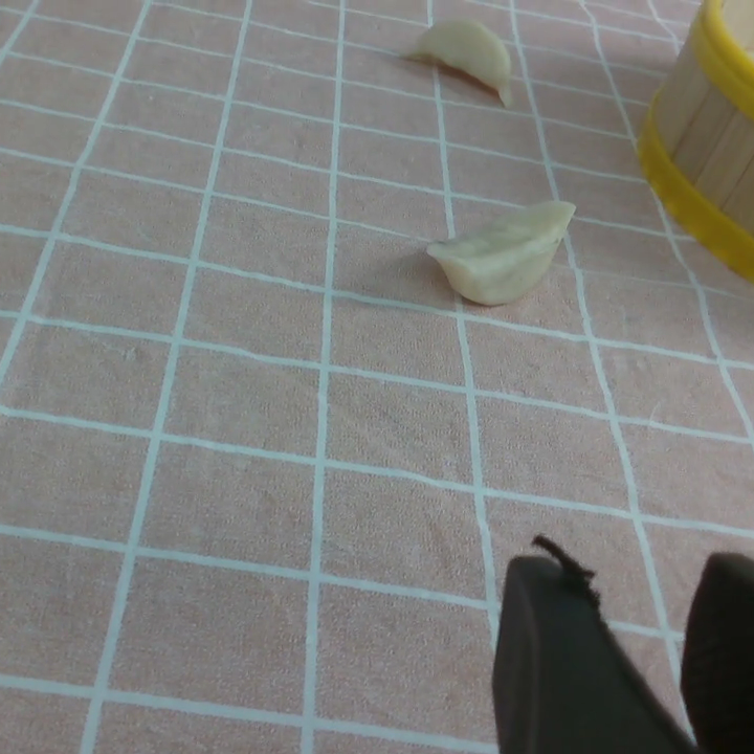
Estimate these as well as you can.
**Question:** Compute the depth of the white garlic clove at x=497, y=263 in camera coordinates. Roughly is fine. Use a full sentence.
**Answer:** The picture puts the white garlic clove at x=497, y=263 at a depth of 358 mm.

